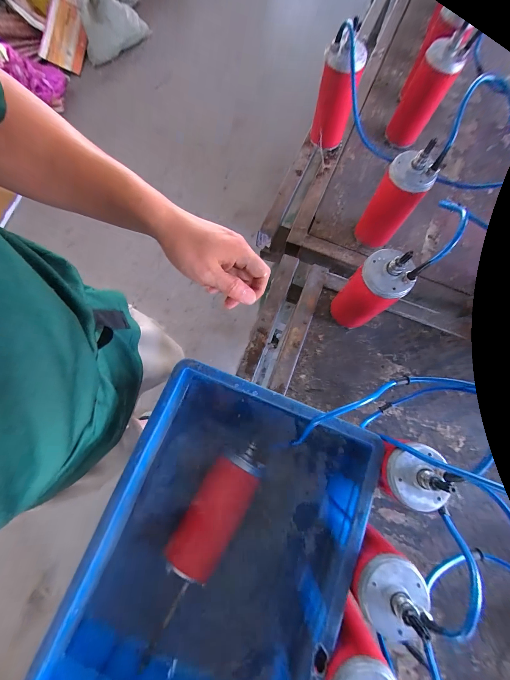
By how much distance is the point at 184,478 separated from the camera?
0.416 meters

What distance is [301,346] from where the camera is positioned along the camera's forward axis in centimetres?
52.3

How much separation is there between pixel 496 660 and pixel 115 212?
0.832 m

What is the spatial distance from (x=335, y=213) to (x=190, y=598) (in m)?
0.735

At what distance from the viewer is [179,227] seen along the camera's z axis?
0.939 ft

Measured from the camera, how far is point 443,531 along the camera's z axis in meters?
0.453

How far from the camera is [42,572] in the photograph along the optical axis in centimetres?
99.2

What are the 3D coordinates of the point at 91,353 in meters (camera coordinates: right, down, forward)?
(-0.188, 0.016, 0.307)

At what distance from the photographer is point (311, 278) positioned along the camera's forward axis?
563mm

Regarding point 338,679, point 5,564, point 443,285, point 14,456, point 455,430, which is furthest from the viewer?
point 5,564

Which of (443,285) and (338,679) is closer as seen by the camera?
(338,679)

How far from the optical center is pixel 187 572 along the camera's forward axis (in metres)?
0.361

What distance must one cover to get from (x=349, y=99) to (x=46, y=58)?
2199 millimetres

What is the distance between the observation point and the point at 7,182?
27.9 cm

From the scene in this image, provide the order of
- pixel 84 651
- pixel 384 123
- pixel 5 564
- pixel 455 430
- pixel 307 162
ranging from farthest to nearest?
1. pixel 5 564
2. pixel 384 123
3. pixel 307 162
4. pixel 455 430
5. pixel 84 651

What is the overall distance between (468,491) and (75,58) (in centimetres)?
259.3

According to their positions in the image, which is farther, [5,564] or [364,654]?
[5,564]

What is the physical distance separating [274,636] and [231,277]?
0.449 meters

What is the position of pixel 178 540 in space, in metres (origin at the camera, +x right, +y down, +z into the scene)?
(-0.110, 0.290, 0.385)

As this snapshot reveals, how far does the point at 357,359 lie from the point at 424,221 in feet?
1.167

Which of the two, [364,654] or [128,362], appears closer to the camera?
[364,654]

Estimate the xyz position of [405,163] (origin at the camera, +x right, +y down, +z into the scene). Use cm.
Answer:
(24.0, -28.0, 42.3)

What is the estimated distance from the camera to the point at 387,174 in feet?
1.457
